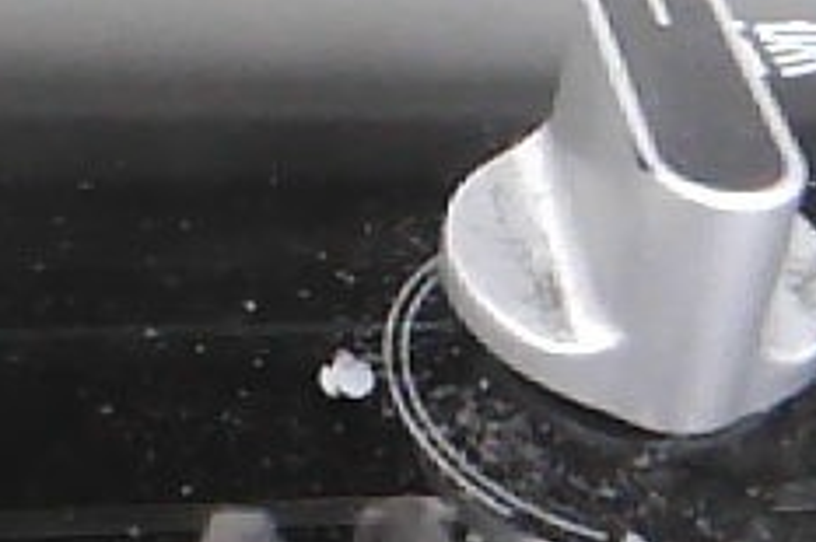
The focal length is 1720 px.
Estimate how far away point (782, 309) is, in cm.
17.0
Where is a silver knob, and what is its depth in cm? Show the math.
Location: (632, 253)
Edge pixels: (568, 393), (758, 78)
Size in the image = sqrt((758 - 568)^2 + (393 - 78)^2) = 368 px
Physical size ≈ 3.6 cm
Depth = focal length * physical size / size in the image = 1720 * 3.6 / 368 = 16.8 cm
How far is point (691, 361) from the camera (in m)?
0.163
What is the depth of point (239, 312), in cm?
19.4
